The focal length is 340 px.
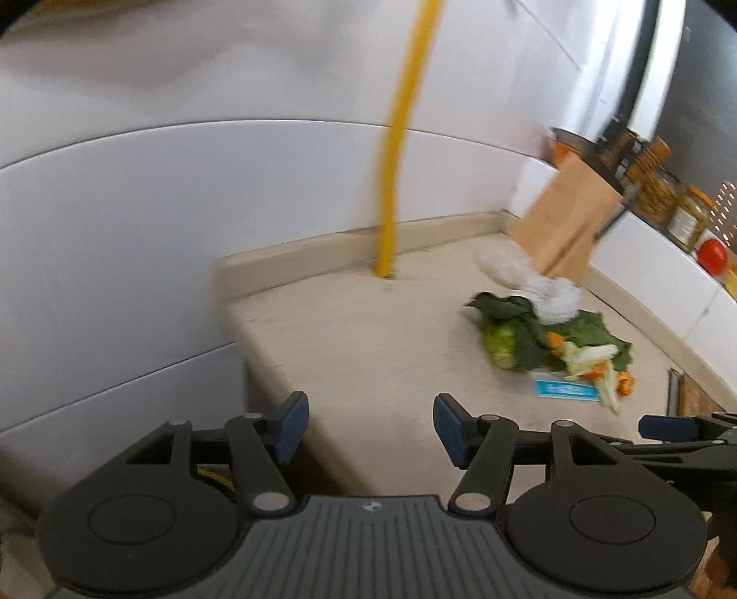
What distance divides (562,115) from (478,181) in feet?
1.022

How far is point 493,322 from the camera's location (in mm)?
331

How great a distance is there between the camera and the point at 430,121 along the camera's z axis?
1.168 ft

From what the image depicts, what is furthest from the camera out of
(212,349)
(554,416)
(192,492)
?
(212,349)

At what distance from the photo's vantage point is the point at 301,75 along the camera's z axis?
9.00 inches

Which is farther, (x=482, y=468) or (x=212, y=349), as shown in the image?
(x=212, y=349)

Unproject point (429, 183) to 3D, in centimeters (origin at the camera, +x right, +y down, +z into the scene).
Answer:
(7.8, -18.0, 42.9)

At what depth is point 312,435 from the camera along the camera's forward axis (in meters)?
0.243

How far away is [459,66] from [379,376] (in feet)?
1.196

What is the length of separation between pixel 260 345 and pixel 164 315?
0.105 meters

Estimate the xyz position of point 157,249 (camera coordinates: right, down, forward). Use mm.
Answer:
(-177, -58, 243)

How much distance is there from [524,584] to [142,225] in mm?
297

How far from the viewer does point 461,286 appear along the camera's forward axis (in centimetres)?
43.0

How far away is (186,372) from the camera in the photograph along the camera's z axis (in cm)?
34.2

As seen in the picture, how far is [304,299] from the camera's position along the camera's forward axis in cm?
33.7

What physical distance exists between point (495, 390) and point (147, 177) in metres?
0.344

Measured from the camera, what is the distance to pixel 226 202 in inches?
10.42

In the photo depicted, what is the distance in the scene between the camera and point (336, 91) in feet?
0.854

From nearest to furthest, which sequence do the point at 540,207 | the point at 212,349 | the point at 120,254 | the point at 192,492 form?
1. the point at 192,492
2. the point at 120,254
3. the point at 212,349
4. the point at 540,207

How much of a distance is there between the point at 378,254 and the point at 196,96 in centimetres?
27.9

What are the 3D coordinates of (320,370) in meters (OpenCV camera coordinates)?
(-0.040, 0.041, 0.274)

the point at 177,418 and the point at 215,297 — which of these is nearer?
the point at 215,297

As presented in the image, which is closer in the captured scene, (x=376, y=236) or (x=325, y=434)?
(x=325, y=434)
